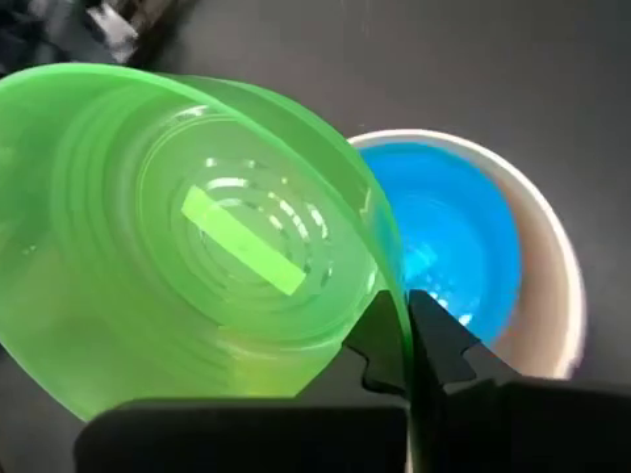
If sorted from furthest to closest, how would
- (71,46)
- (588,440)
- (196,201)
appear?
(71,46)
(196,201)
(588,440)

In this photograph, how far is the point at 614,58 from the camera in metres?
0.312

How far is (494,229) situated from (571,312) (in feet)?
0.184

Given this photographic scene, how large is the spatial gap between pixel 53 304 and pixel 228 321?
0.058 meters

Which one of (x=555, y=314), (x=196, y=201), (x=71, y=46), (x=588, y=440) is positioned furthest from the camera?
(x=71, y=46)

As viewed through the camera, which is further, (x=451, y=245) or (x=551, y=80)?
(x=551, y=80)

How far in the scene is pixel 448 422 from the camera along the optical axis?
6.1cm

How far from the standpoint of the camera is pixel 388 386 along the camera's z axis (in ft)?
0.201

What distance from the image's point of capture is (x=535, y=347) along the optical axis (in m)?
0.223

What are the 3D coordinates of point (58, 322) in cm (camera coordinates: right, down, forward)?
(-8.7, 2.9, 14.9)

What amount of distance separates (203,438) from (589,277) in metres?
0.328

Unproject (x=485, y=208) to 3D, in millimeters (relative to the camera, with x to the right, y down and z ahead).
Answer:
(89, -15, 217)

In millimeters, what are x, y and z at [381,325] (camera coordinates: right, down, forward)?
(13, 17, 82)

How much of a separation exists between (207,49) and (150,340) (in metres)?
0.434

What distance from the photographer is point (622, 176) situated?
29.4 centimetres

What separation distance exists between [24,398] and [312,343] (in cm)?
54.3

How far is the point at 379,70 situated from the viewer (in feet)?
1.313

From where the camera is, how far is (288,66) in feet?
1.458

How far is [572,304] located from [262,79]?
37.1cm

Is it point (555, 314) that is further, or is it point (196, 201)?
point (555, 314)

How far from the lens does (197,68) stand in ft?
1.648

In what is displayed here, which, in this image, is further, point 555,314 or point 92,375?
point 555,314

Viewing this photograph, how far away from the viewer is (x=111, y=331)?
0.512ft
